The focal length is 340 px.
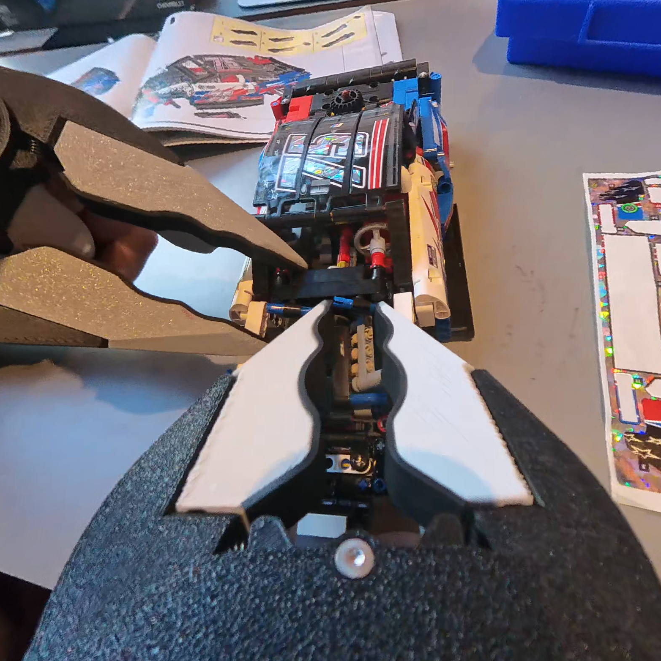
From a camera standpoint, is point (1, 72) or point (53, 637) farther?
point (1, 72)

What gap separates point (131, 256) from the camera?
0.187 metres

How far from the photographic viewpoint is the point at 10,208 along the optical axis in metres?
0.139

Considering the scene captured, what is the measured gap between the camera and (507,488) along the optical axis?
0.205 ft

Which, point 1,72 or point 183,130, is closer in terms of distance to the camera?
point 1,72

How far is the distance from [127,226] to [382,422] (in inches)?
6.27

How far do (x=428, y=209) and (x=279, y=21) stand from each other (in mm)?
421

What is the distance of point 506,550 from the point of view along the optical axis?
5.3 centimetres

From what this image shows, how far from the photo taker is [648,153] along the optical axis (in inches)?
8.30

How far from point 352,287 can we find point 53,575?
8.24 inches

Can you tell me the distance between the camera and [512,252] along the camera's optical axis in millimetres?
202

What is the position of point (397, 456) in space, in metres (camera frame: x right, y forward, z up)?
(0.015, 0.070, -0.027)

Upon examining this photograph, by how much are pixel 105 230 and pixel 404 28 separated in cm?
37.2

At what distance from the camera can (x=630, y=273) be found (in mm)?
175

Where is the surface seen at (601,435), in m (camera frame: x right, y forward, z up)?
(0.125, 0.144, -0.048)

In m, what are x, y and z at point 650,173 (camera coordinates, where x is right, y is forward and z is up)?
(0.205, 0.203, 0.099)

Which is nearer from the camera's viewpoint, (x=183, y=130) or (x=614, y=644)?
(x=614, y=644)

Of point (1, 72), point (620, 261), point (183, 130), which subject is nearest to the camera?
point (1, 72)

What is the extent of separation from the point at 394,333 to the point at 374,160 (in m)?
0.097

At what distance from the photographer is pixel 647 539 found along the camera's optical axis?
0.405ft

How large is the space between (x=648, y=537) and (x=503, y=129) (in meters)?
0.270

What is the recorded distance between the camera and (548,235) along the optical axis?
0.660 feet

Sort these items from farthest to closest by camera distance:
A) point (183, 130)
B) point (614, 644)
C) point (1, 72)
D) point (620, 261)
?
point (183, 130), point (620, 261), point (1, 72), point (614, 644)
